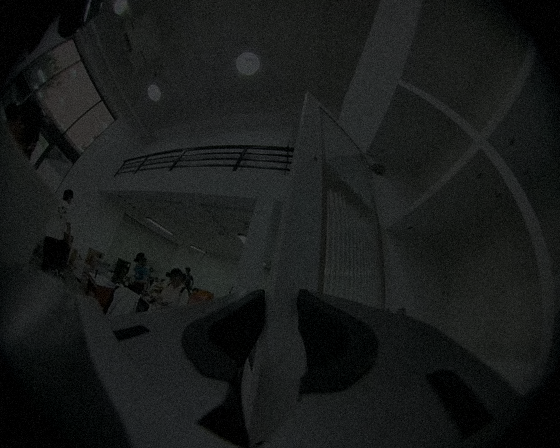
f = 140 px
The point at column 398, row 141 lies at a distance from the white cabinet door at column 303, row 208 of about fifty-one centimetres.
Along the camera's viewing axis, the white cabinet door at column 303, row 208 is fourteen centimetres out.
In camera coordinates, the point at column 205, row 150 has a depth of two hundred fifty centimetres.
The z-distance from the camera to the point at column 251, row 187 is one hundred seventy-one centimetres.
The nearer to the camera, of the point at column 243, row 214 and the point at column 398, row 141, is the point at column 398, row 141.
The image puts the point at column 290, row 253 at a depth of twelve centimetres.
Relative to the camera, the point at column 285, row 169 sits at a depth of two hundred thirteen centimetres.
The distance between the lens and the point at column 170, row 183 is one hundred eighty-eight centimetres.
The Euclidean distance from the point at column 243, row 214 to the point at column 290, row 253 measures two hundred sixty-five centimetres.
